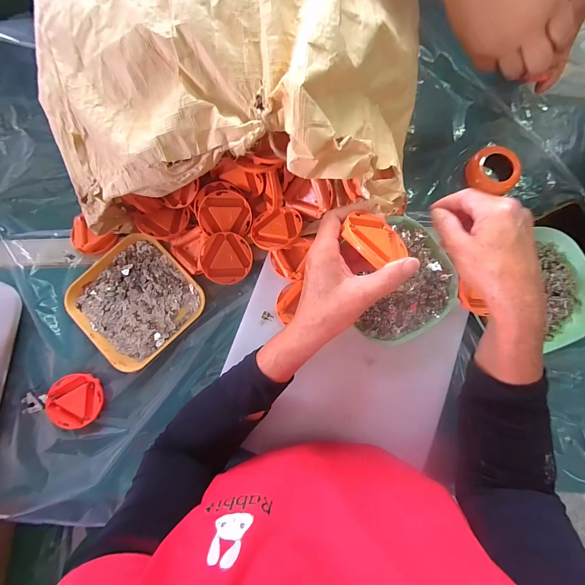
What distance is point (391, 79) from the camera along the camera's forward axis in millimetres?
302

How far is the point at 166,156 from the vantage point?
0.870 ft

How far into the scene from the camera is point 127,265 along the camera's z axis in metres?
0.405

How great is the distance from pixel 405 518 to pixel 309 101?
34.1 centimetres

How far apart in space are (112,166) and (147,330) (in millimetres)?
206

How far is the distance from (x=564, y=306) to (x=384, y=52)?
0.351 meters

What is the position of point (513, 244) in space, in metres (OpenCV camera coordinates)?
(0.175, -0.038, 0.238)

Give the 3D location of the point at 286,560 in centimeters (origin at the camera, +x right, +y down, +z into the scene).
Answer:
(-0.4, 18.9, 21.2)

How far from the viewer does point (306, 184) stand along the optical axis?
367 millimetres

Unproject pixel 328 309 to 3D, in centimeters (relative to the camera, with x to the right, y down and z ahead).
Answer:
(3.0, 1.4, 24.8)

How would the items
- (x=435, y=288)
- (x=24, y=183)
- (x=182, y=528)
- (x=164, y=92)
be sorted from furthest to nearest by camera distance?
(x=24, y=183) > (x=435, y=288) > (x=164, y=92) > (x=182, y=528)

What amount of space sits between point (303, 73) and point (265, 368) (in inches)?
9.43

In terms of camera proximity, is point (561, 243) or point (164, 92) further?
point (561, 243)

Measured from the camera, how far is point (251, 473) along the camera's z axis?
28.0 centimetres

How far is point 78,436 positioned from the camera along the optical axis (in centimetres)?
38.2

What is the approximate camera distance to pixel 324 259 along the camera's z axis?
249 millimetres

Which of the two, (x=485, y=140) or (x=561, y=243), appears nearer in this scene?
(x=561, y=243)

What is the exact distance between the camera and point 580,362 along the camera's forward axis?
1.244 feet

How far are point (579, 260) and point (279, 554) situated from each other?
45.0 centimetres

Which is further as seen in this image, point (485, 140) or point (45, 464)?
point (485, 140)

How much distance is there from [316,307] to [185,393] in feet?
0.785

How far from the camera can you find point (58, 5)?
261 mm

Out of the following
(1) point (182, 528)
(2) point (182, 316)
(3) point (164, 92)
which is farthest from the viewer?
(2) point (182, 316)
